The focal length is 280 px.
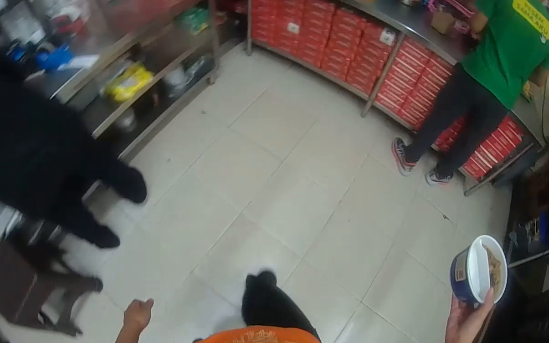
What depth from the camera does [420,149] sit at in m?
1.64

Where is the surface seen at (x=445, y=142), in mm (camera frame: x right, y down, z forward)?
(1063, -207, 1502)

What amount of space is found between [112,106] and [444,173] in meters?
2.01

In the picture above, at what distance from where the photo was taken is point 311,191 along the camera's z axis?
61.19 inches

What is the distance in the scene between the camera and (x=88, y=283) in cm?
109.8

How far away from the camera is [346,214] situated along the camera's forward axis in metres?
1.52

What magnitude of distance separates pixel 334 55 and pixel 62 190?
168.5 centimetres

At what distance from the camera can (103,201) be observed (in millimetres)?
1252

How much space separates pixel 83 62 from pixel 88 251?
92.9 cm

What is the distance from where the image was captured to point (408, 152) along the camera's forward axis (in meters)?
1.70

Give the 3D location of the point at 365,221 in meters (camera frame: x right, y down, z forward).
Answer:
(0.522, 0.265, 1.511)

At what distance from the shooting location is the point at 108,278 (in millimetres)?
1166

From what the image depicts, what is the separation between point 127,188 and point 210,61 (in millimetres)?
925

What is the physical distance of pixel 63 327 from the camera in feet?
2.93

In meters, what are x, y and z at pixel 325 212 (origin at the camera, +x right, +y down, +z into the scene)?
(0.277, 0.216, 1.501)

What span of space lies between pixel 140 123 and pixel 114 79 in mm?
321

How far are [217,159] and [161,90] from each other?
532 millimetres

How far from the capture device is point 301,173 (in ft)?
5.22

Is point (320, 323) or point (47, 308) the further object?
point (320, 323)
